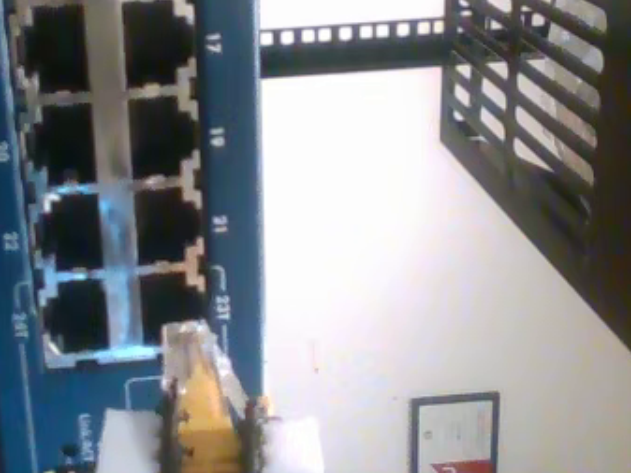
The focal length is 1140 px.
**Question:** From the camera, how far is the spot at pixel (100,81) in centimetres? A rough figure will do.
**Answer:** ~16 cm

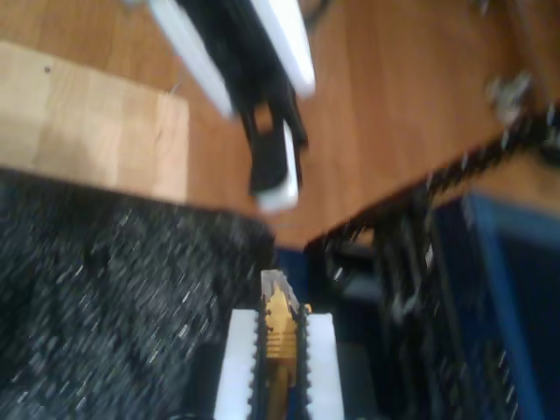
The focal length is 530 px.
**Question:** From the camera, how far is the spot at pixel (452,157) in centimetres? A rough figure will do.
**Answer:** ~225 cm

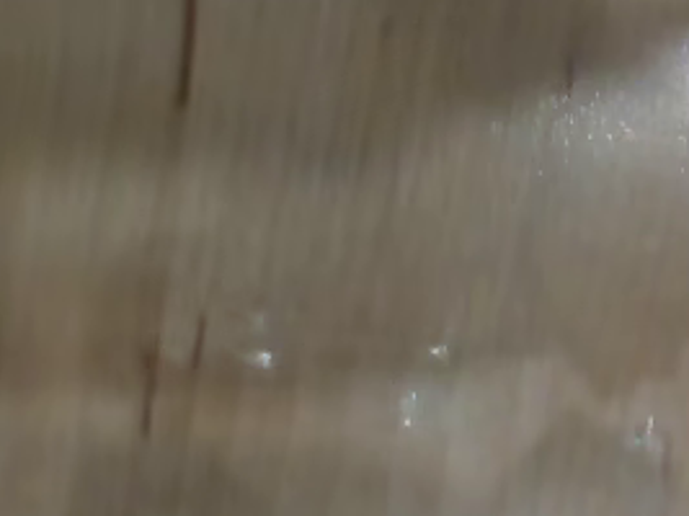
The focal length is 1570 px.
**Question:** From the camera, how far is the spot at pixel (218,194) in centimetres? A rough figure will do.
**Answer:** ~17 cm

